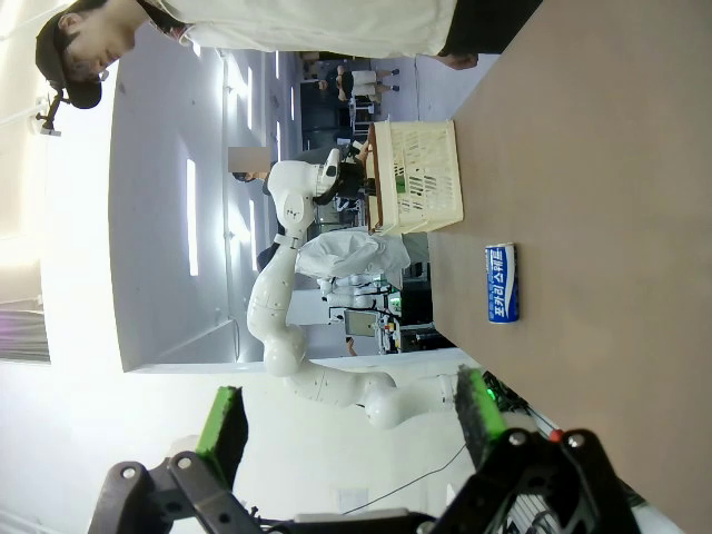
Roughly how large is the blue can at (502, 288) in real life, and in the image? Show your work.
Real size ≈ 13.1 cm
Edges: (501, 245), (504, 323)
Size in pixels = sqrt((504 - 501)^2 + (323 - 245)^2) = 78 px
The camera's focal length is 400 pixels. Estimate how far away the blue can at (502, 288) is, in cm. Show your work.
Distance from the camera = focal length * real size / size in pixels = 400 * 13.1 / 78 = 67.2 cm
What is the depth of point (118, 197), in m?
2.21
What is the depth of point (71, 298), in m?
2.09
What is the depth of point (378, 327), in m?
3.58
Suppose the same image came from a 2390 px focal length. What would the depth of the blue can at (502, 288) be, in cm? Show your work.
Distance from the camera = focal length * real size / size in pixels = 2390 * 13.1 / 78 = 401.4 cm
